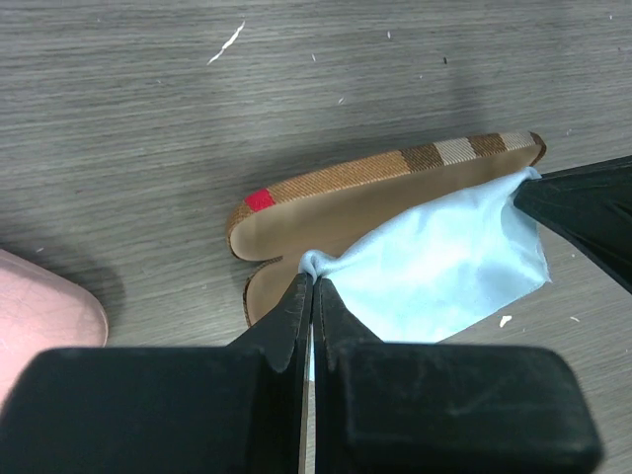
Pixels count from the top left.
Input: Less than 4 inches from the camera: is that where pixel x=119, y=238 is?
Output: No
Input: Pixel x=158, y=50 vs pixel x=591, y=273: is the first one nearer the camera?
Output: Yes
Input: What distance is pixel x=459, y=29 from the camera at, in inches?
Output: Its depth is about 8.3 inches.
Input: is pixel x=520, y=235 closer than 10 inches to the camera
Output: Yes
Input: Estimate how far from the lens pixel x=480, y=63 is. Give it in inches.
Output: About 8.6 inches.
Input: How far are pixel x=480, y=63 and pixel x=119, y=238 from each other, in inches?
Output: Somewhere around 8.4 inches.
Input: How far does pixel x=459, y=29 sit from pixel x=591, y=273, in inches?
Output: They're about 7.8 inches apart.
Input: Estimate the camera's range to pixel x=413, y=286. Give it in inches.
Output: 6.9 inches from the camera.
